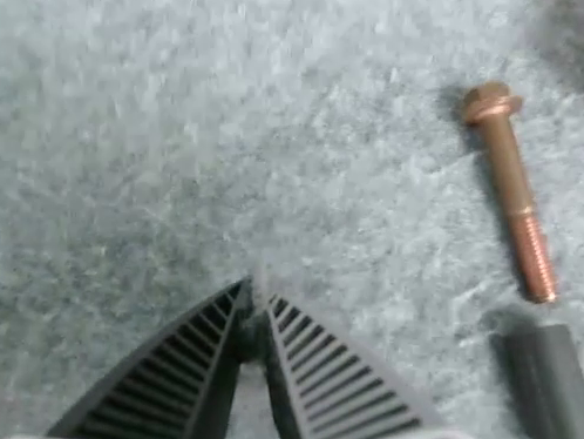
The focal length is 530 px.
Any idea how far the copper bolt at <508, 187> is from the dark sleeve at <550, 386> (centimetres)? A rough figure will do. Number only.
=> 6
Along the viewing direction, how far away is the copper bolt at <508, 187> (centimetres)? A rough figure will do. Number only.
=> 18
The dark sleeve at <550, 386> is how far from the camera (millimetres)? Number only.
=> 151
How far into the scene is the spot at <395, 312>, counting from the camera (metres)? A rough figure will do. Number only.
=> 0.17
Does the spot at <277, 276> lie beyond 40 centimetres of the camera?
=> no
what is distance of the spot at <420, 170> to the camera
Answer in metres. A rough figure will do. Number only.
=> 0.18
